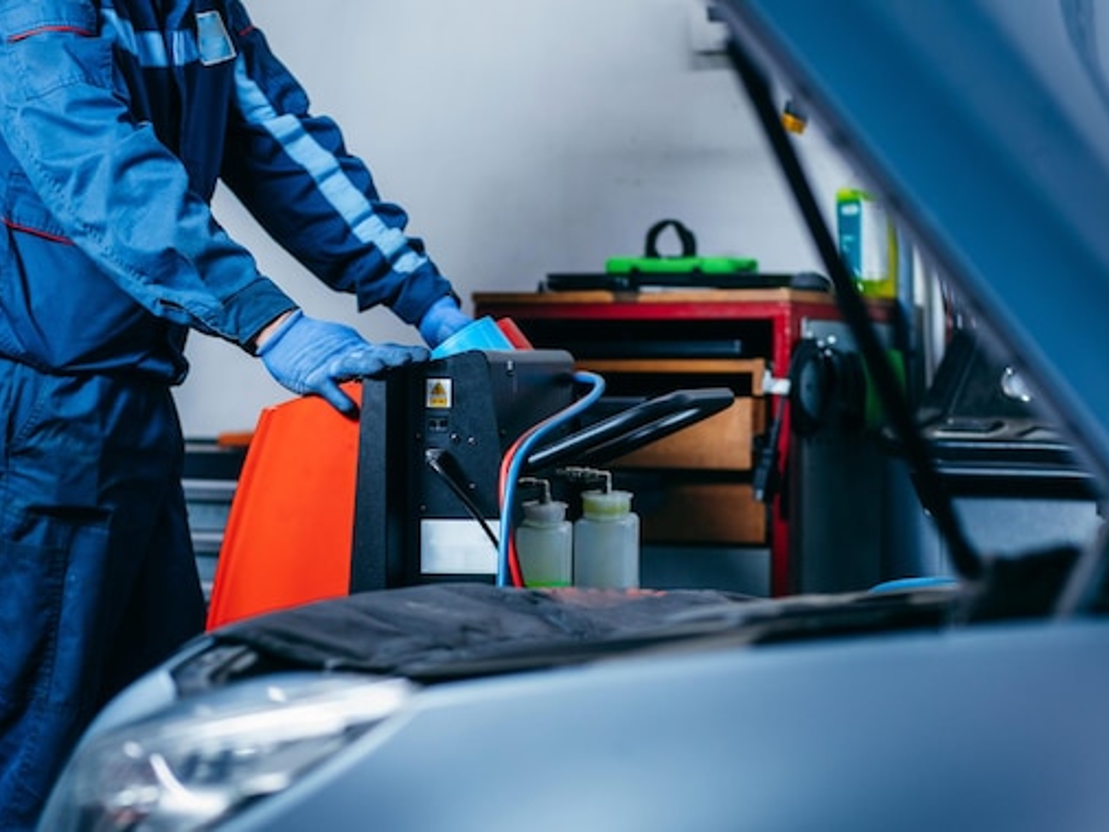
Operator: width of the blue latex glove at x=327, y=357?
a) 9cm
b) 15cm
c) 23cm
Robot: a)
